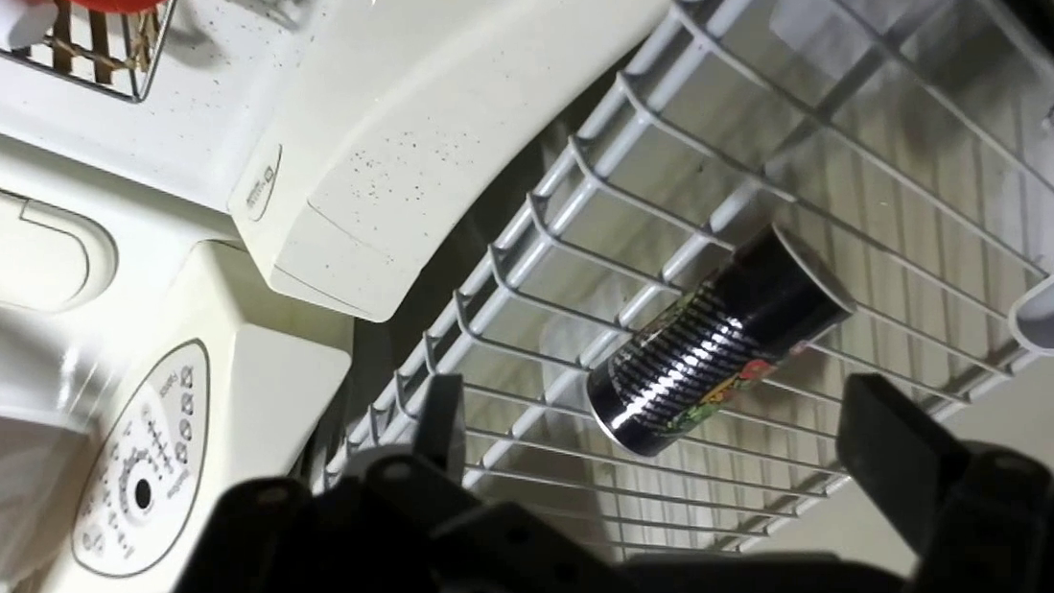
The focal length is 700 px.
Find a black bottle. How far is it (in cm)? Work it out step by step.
Location: (713, 347)
Endpoints: (609, 436), (819, 260)
Apparent span = sqrt((819 - 609)^2 + (436 - 260)^2) = 274 px
True span: about 9.4 cm
Depth = focal length * true span / apparent span = 700 * 9.4 / 274 = 24.0 cm
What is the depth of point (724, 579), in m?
0.092
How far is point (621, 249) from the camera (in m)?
0.243
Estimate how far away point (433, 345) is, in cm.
27.6
